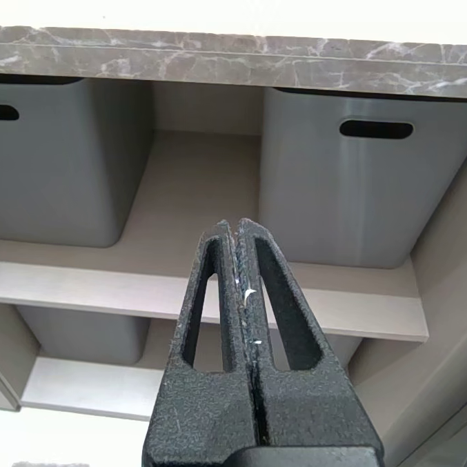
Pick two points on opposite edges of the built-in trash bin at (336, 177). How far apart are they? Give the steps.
True size ≈ 22.9 cm
Edge pixels: (260, 173), (448, 185)
Apparent size = √((448 − 260)² + (185 − 173)²) = 188 px
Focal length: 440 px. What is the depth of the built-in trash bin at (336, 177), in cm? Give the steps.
Distance from the camera = focal length × true size ÷ apparent size = 440 × 22.9 ÷ 188 = 53.6 cm
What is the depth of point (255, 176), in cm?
83.1
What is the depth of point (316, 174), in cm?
54.4
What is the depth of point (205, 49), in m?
0.30
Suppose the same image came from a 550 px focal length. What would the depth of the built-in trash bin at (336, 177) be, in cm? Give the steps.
Distance from the camera = focal length × true size ÷ apparent size = 550 × 22.9 ÷ 188 = 67.0 cm
